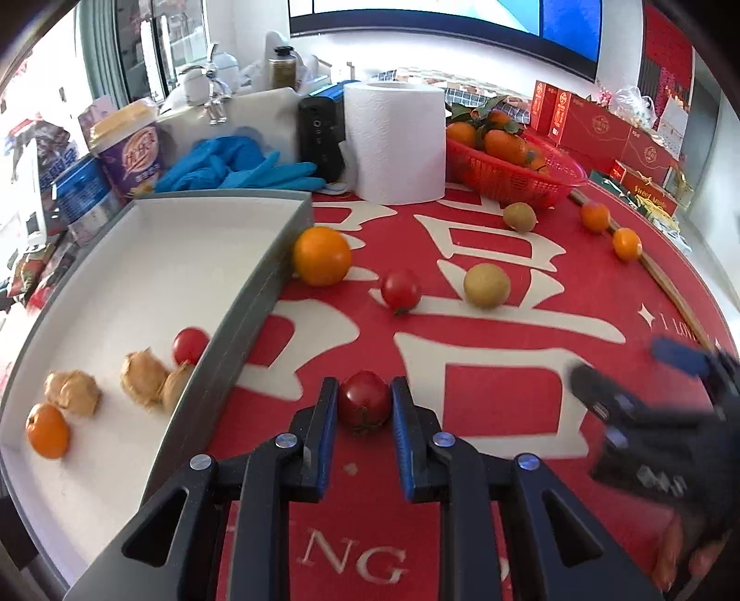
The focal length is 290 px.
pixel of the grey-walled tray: (258, 295)
